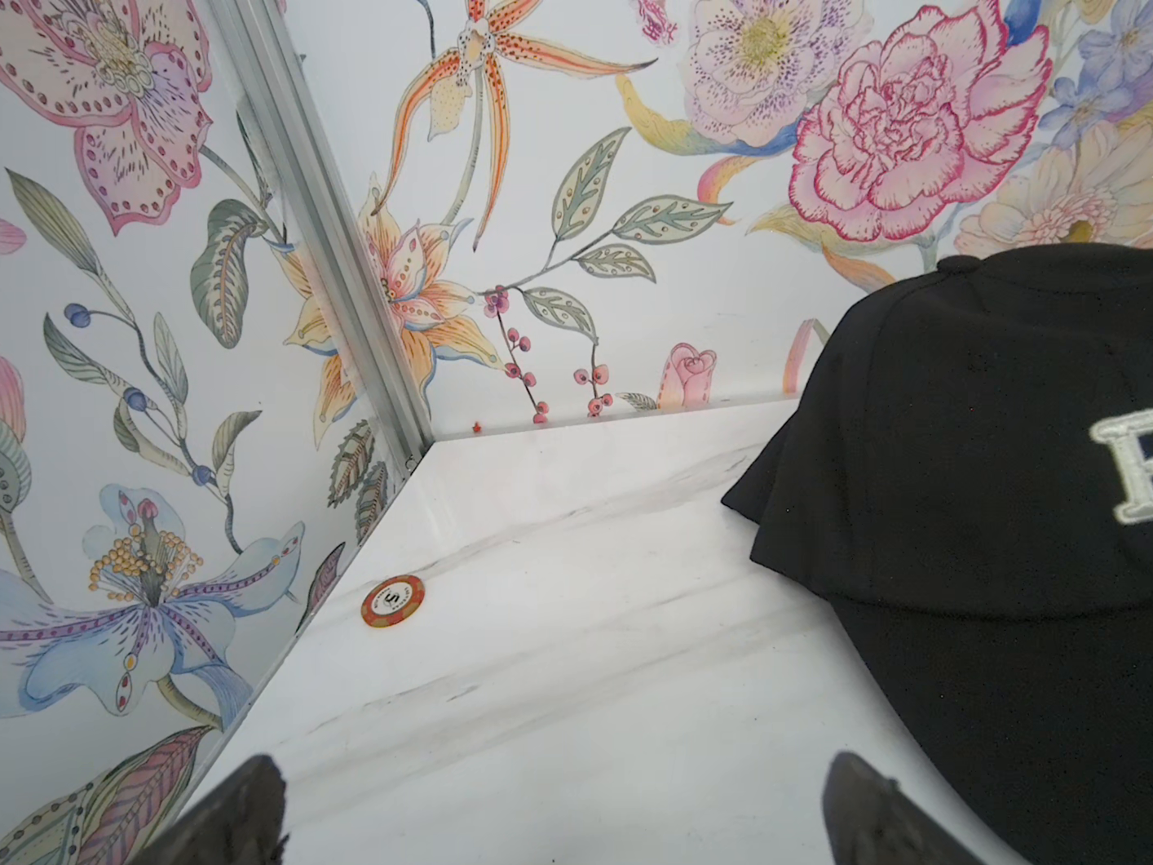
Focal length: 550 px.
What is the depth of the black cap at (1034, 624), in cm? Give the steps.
Physical size ≈ 22.1 cm
Edge pixels: (1034, 247), (1034, 863)
Size in the image = 863 - 247 = 616 px
Distance from the camera = focal length * physical size / size in the image = 550 * 22.1 / 616 = 19.7 cm
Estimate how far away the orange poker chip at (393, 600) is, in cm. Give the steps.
Physical size ≈ 4.0 cm
Edge pixels: (362, 616), (424, 585)
Size in the image = sqrt((424 - 362)^2 + (616 - 585)^2) = 69 px
Distance from the camera = focal length * physical size / size in the image = 550 * 4.0 / 69 = 31.9 cm
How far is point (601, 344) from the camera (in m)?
0.491
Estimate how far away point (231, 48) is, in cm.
39.3
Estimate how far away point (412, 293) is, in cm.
49.9
